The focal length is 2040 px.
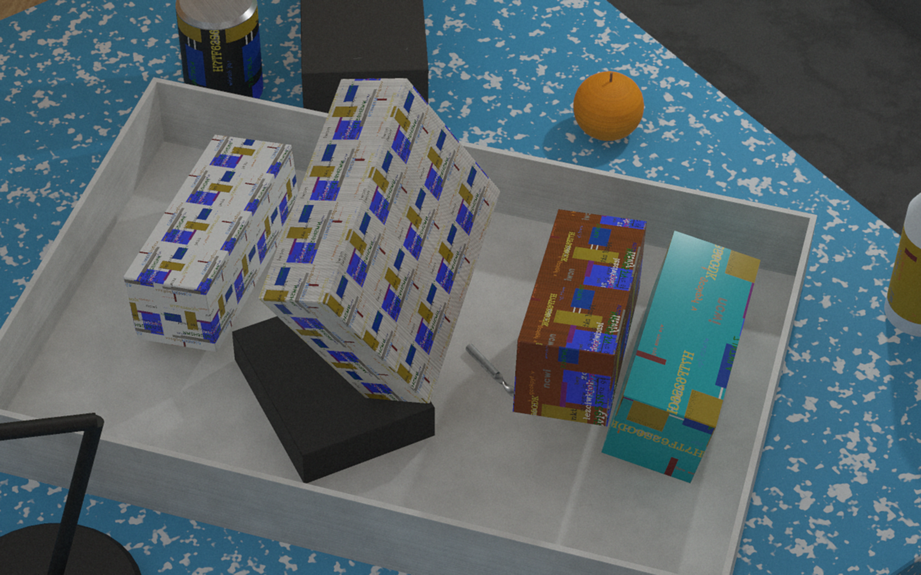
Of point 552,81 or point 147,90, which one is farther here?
point 552,81

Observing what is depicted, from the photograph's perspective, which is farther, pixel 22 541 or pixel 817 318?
pixel 817 318

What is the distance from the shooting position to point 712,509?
5.219ft

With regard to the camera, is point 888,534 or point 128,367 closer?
point 888,534

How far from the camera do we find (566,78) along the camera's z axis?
1946 mm

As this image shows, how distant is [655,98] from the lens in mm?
1928

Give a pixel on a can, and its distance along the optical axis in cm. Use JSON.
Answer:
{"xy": [221, 45], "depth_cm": 183.8}

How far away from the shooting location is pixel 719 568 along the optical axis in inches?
61.12

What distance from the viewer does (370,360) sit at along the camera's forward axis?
1538mm

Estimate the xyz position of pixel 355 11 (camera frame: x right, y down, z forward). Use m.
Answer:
(-0.097, -0.255, 1.878)

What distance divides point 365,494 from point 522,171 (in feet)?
1.120

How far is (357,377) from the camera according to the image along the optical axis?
62.21 inches

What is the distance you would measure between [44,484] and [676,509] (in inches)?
19.57

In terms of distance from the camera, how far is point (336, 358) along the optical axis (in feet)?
5.105

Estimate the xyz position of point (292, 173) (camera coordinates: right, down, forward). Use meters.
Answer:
(-0.147, -0.100, 1.776)

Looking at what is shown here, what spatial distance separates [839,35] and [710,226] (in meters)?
1.425

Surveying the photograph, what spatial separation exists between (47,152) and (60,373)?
0.899 feet

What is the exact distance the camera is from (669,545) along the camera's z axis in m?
1.566
